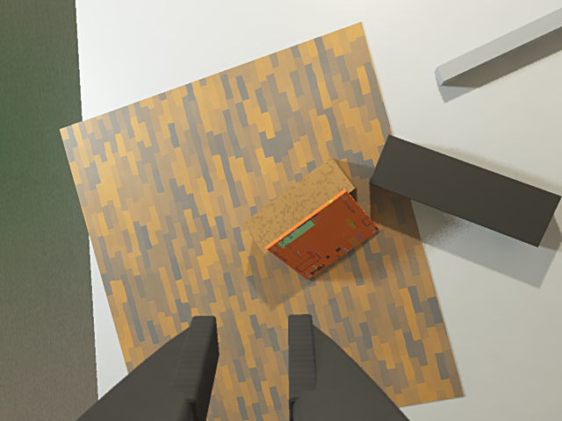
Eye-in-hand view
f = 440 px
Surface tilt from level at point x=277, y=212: 0°
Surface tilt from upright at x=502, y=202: 90°
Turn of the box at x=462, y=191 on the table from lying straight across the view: 21°
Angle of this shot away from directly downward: 12°
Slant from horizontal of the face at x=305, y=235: 48°
